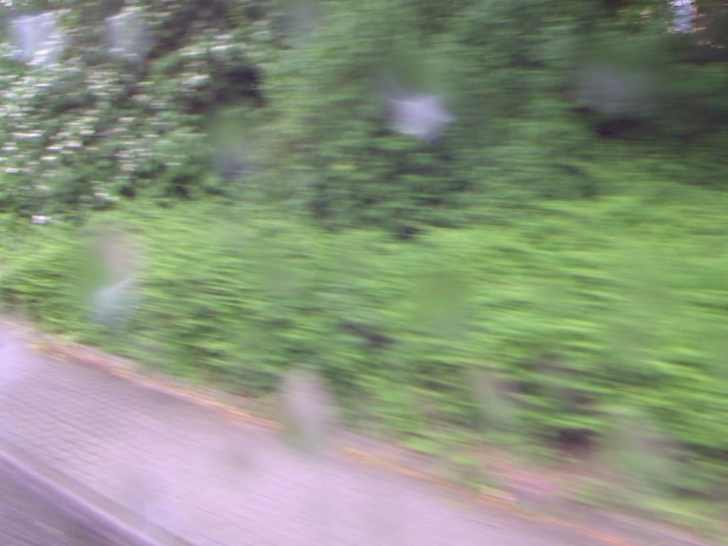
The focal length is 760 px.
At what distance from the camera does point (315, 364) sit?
538 cm

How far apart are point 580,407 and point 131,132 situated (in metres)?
5.88

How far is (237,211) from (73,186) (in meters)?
2.44

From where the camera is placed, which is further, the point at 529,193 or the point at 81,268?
the point at 81,268

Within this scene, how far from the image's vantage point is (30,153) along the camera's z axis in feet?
30.9

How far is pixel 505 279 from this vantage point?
5.11 metres

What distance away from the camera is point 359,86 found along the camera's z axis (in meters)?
6.56

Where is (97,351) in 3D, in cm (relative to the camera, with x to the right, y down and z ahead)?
(-258, 73, 735)

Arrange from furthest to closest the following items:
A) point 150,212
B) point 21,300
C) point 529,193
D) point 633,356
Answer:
point 21,300 > point 150,212 > point 529,193 > point 633,356

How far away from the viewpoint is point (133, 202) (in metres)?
8.76

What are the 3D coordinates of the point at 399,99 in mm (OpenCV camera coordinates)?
(292, -1384, 6266)

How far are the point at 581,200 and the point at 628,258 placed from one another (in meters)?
1.69

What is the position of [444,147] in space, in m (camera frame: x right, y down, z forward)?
(0.79, -1.20, 7.46)

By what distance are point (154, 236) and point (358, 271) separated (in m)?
2.35

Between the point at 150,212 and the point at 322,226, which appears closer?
the point at 322,226

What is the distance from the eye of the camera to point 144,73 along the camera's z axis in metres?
8.60

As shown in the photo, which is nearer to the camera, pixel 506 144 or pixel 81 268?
pixel 506 144

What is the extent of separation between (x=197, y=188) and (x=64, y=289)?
1.69 m

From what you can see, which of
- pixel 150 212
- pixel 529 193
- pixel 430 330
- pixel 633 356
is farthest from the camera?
pixel 150 212

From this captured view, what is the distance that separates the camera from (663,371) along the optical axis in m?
3.87

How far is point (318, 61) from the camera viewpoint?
612cm

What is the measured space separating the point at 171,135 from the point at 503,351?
5233mm

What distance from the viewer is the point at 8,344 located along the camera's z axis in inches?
304
